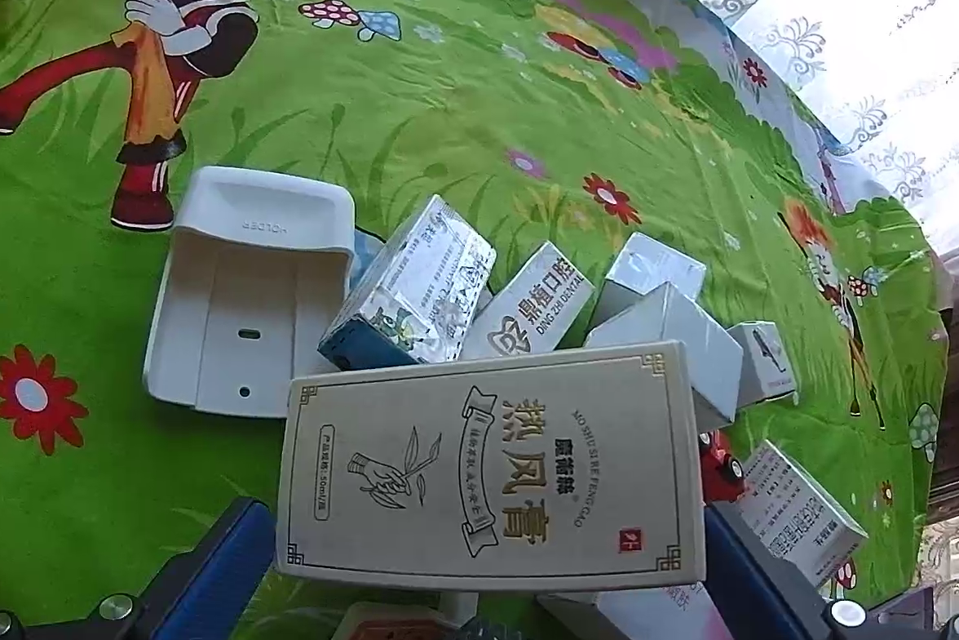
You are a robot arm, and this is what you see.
<question>How wide does the hand have to open to take the beige box?</question>
<answer>47mm</answer>
<question>What depth would a depth sensor at the camera report for the beige box?</question>
<answer>97mm</answer>
